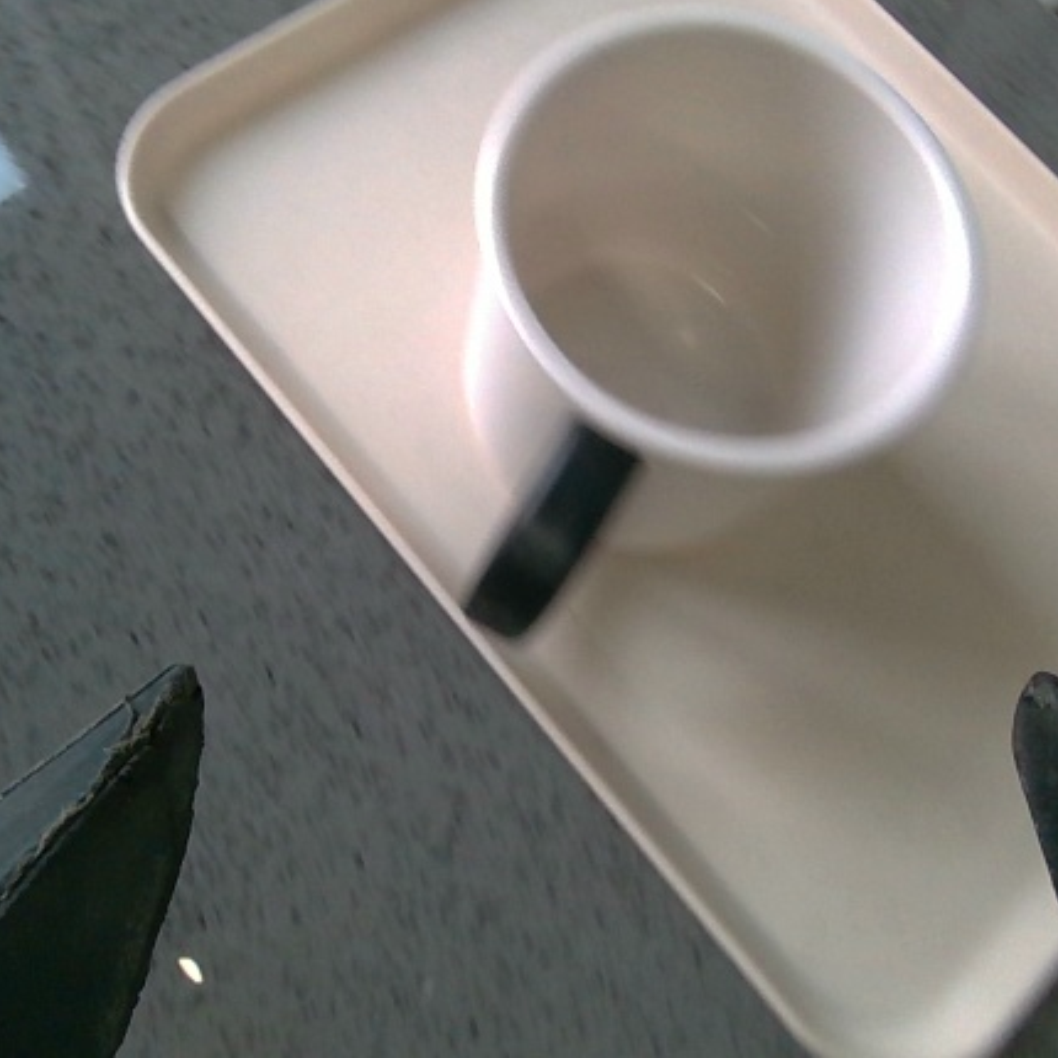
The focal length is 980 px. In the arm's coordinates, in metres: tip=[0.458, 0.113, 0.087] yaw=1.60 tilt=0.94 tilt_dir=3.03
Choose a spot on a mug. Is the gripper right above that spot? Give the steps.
Mug: pixel (729, 284)
Going straight down, the gripper lands at: (435, 807)
Error right in the image ≈ 0.069 m
Error up in the image ≈ 0.136 m
Image right, in the arm's axes = (cos(yaw), sin(yaw)) = (cos(1.60), sin(1.60)) = (-0.029, 1.000)
Image up, in the arm's axes = (-sin(yaw), cos(yaw)) = (-1.000, -0.029)
Move = error right * image right + error up * image up = 0.069 * (-0.029, 1.000) + 0.136 * (-1.000, -0.029) = (-0.138, 0.065) m
New position = tip + move = (0.458, 0.113) + (-0.138, 0.065) = (0.320, 0.178) m
Distance to move = sqrt((-0.138)^2 + 0.065^2) = 0.153 m
Lined up (within 0.02 m)? 0.153 >= 0.02, so no
